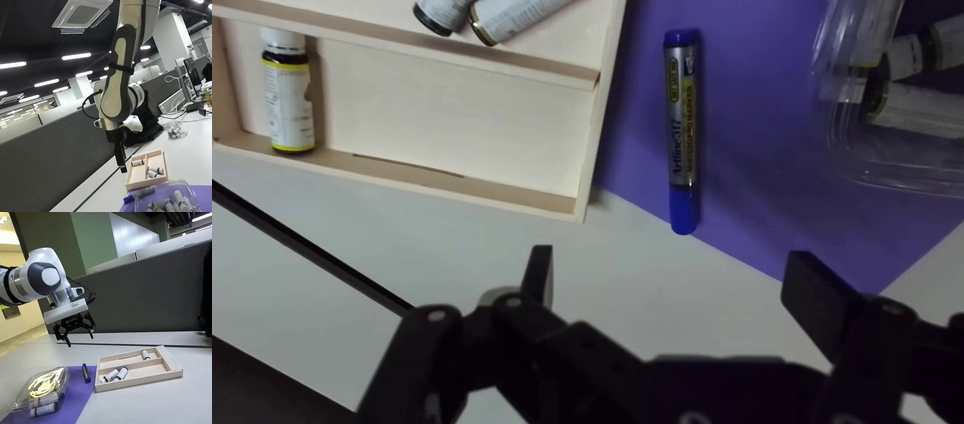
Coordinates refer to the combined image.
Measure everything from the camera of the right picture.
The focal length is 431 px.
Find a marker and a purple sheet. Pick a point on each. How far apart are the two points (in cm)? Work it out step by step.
Marker: pixel (680, 129), depth: about 25.5 cm
Purple sheet: pixel (753, 148), depth: about 27.3 cm
Offset in the image plane: about 5.0 cm
Depth offset = 27.3 - 25.5 = 1.8 cm
Total distance = sqrt(offset in the image plane^2 + depth offset^2) = sqrt(5.0^2 + 1.8^2) = 5.3 cm
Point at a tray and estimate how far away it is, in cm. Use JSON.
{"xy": [459, 118], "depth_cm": 28.2}
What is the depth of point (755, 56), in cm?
24.8
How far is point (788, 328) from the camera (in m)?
0.341
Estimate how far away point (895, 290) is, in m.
0.314
